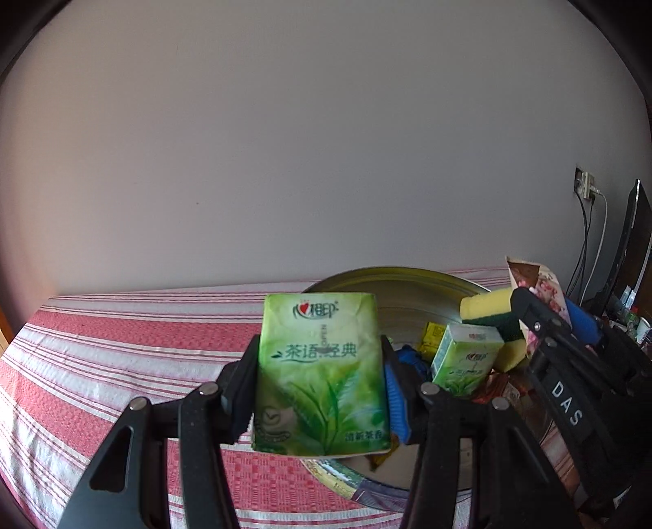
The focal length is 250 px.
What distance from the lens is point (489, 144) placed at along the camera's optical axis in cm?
32.1

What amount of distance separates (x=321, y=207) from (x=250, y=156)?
128mm

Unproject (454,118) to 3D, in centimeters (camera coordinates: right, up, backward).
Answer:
(21.9, 25.8, -29.8)

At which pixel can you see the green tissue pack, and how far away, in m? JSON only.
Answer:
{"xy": [320, 374], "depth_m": 0.090}

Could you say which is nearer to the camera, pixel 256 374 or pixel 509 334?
pixel 256 374

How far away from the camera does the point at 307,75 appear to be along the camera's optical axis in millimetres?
257

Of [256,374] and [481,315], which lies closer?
[256,374]

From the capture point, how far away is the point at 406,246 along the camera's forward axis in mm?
403

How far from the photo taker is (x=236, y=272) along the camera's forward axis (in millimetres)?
390

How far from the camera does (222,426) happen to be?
0.064 m

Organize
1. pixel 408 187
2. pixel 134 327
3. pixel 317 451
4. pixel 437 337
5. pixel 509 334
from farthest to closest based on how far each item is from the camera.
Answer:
1. pixel 408 187
2. pixel 134 327
3. pixel 437 337
4. pixel 509 334
5. pixel 317 451

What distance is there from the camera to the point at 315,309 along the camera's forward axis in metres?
0.107

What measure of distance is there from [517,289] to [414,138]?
0.297m

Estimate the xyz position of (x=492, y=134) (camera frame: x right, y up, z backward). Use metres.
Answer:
(0.312, 0.259, -0.312)

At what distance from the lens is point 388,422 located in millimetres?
80

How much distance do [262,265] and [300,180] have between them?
145 millimetres

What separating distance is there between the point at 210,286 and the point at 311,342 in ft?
1.141

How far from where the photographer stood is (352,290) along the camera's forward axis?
28.9cm
